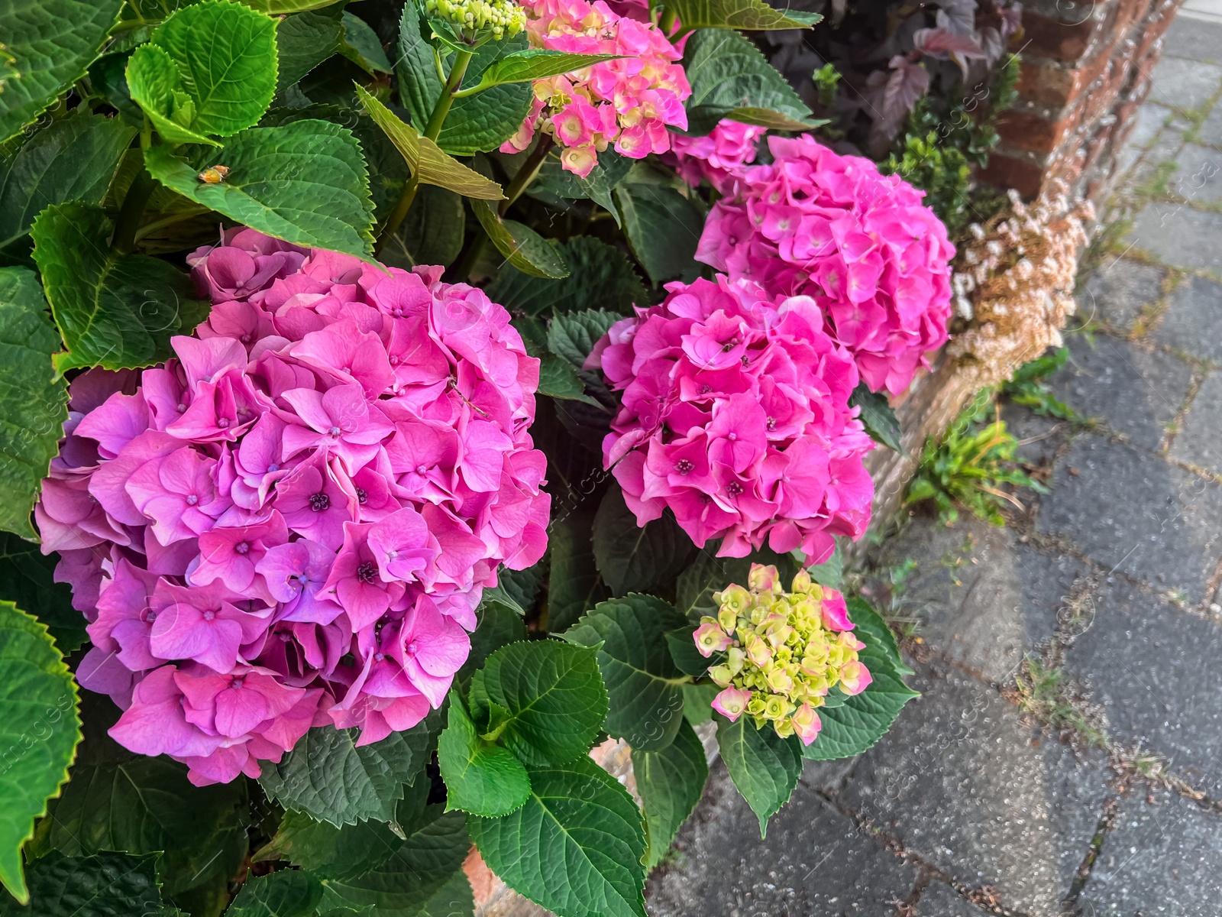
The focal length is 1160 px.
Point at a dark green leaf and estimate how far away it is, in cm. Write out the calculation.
Location: (108, 293)
Edges: (37, 219), (168, 354)
Size in pixels = √((168 - 37)² + (354 - 219)²) = 188 px
Physical size ≈ 6.3 cm
Distance from the camera = focal length × physical size / size in pixels = 1160 × 6.3 / 188 = 38.9 cm
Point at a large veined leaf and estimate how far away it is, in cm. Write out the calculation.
Location: (284, 183)
Edges: (144, 157), (372, 203)
Size in pixels = √((372 - 144)² + (203 - 157)²) = 233 px
Physical size ≈ 7.7 cm
Distance from the camera = focal length × physical size / size in pixels = 1160 × 7.7 / 233 = 38.3 cm
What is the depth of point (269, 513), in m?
0.369
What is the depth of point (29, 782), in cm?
30.9
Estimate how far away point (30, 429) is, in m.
0.346
